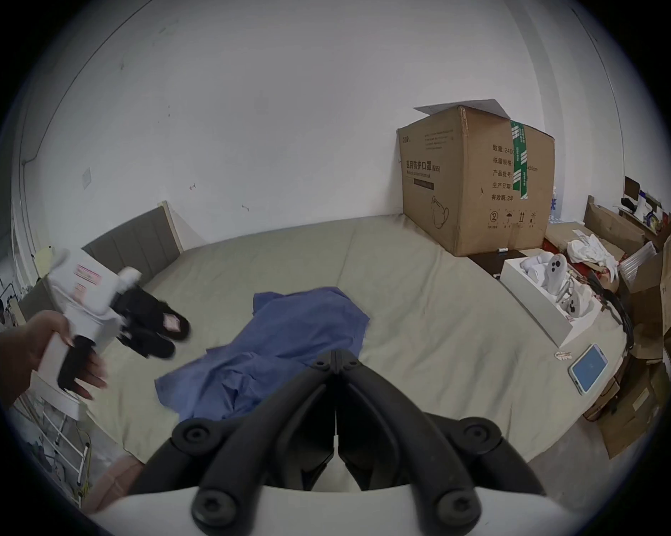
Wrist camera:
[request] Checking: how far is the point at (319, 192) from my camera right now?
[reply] Roughly 108.2 centimeters.
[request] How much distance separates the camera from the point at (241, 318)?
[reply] Close to 47.2 centimeters.
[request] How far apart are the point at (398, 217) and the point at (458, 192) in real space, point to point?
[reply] Looks like 52.0 centimeters.
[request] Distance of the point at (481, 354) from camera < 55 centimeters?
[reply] Yes
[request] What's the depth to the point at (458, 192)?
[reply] Its depth is about 54.0 centimeters.
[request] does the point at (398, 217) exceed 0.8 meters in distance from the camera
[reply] Yes
